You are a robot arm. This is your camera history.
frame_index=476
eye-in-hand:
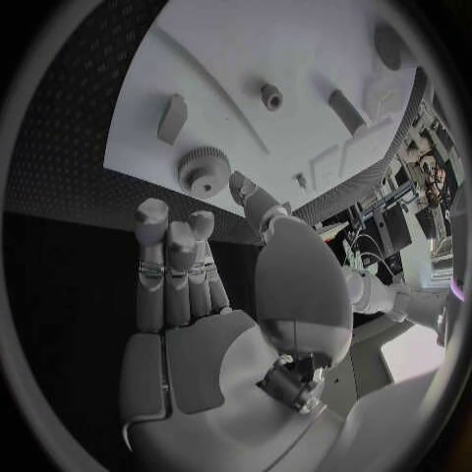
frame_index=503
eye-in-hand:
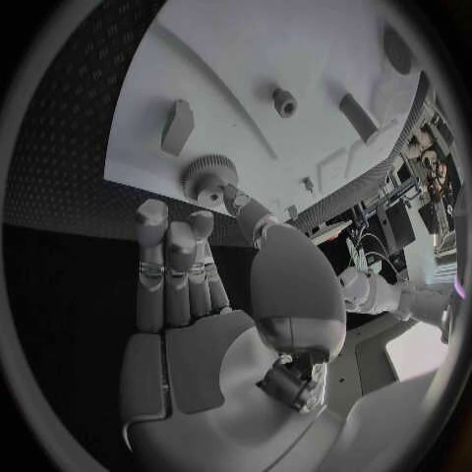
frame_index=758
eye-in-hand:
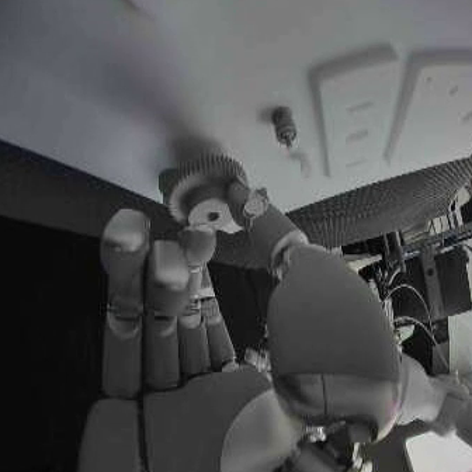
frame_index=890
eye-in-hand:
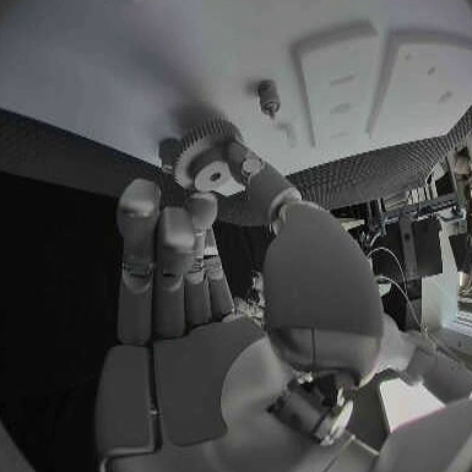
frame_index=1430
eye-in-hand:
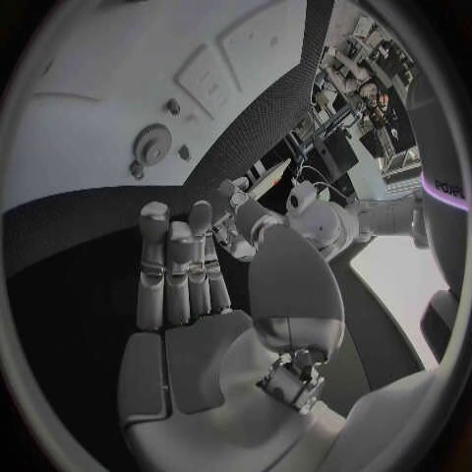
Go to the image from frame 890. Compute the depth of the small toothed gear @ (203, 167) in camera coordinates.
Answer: About 12.3 cm
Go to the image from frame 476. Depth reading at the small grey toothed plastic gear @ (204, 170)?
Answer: About 12.4 cm
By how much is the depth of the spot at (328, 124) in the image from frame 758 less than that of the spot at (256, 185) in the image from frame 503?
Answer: 6.3 cm
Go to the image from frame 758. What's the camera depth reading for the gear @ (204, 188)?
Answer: About 12.3 cm
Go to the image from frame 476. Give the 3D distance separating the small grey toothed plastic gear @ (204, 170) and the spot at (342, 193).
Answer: About 44.4 cm
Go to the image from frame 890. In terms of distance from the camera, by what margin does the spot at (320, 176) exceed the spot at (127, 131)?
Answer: About 14.8 cm
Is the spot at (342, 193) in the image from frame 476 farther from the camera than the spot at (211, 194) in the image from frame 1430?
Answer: No
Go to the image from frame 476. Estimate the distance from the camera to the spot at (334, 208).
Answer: About 47.4 cm
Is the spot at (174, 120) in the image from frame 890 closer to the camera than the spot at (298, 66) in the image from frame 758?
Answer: No
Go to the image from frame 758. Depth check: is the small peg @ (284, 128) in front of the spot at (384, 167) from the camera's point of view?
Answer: Yes
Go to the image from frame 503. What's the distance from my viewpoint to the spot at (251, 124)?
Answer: About 9.6 cm
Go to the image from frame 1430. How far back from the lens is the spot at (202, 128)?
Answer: About 21.5 cm
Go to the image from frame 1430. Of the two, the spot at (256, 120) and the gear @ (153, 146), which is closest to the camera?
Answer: The gear @ (153, 146)
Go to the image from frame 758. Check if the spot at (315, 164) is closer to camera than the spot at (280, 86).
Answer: No
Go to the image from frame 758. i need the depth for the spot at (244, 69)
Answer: About 8.4 cm
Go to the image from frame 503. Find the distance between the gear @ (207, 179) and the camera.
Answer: About 12.0 cm
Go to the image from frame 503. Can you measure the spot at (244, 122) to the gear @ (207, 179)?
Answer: About 5.3 cm
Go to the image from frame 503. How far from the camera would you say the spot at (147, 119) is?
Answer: About 6.7 cm
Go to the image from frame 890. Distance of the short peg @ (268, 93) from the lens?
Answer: About 8.8 cm
